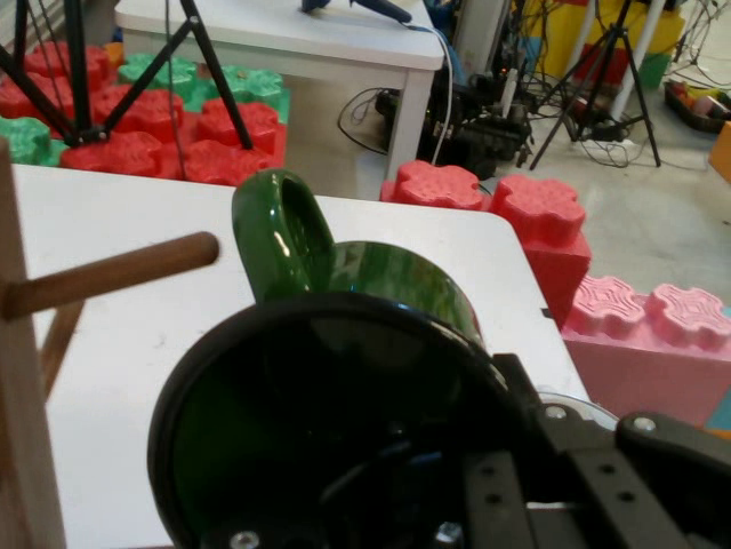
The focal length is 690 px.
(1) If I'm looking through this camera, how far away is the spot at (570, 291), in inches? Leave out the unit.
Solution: 40.1
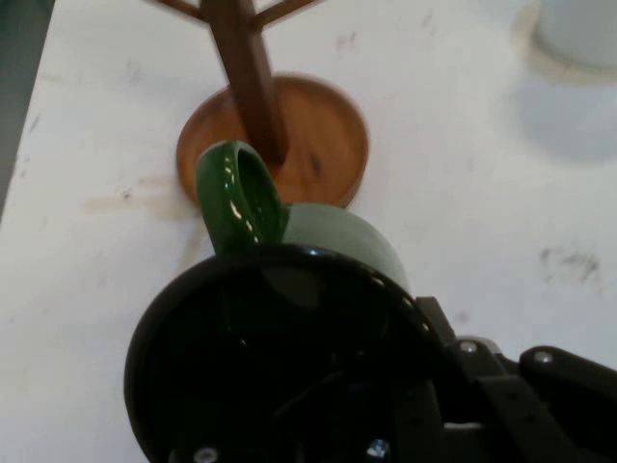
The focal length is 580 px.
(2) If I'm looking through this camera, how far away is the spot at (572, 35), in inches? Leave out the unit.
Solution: 17.4
